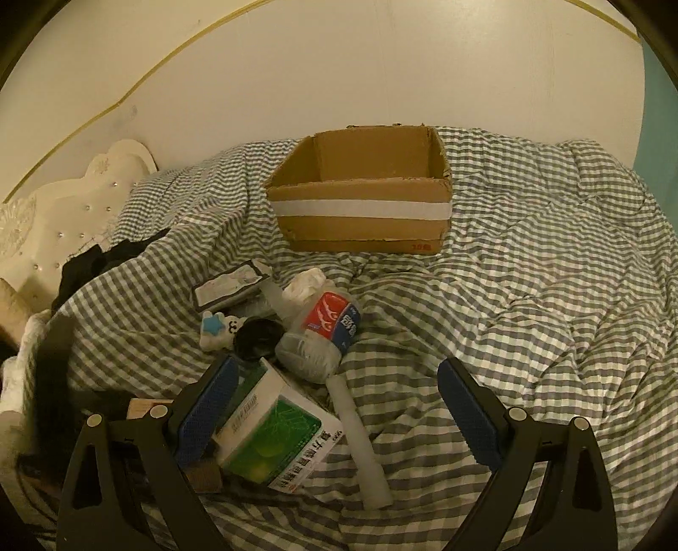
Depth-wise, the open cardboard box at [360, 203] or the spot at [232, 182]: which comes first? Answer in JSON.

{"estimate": "open cardboard box at [360, 203]"}

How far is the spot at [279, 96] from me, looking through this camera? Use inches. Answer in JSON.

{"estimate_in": 24.1}

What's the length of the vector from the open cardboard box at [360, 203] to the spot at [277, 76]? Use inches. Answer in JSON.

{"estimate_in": 22.0}

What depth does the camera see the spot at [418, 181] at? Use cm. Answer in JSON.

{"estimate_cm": 30.8}

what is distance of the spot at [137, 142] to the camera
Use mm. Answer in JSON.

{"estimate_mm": 851}

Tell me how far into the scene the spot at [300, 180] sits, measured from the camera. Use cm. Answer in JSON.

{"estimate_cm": 46.6}

